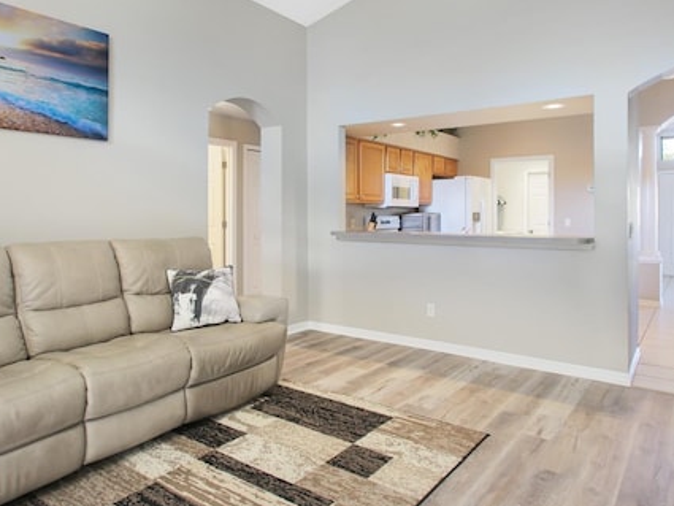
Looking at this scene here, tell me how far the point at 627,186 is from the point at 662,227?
6519 millimetres

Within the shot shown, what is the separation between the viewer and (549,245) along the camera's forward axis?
3695 millimetres

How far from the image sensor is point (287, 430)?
2816 millimetres

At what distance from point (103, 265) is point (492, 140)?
6205 millimetres

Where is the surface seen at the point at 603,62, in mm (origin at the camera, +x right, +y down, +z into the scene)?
(1881, -1343, 3354)

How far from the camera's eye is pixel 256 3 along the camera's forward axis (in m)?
4.35

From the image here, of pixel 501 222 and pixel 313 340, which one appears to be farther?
pixel 501 222

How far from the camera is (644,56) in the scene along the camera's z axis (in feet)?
10.5

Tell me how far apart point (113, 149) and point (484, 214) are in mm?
5398

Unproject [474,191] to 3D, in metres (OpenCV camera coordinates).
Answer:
(2.00, -0.90, 7.04)

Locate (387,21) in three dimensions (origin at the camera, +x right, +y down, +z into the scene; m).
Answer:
(0.47, -2.13, 4.42)

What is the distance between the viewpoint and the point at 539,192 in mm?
8436

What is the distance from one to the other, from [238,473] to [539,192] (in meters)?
7.53

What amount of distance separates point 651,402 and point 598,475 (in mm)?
1174

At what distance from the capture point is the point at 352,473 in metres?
2.37

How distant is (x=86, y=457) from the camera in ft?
7.68

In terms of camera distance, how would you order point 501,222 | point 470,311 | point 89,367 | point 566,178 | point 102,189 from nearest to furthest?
point 89,367 → point 102,189 → point 470,311 → point 566,178 → point 501,222

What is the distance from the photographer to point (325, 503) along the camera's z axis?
2144mm

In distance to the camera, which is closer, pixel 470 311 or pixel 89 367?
pixel 89 367

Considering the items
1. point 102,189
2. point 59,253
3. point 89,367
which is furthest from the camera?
point 102,189

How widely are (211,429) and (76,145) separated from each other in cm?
197

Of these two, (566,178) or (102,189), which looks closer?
(102,189)

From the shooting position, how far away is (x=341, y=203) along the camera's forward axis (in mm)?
4925
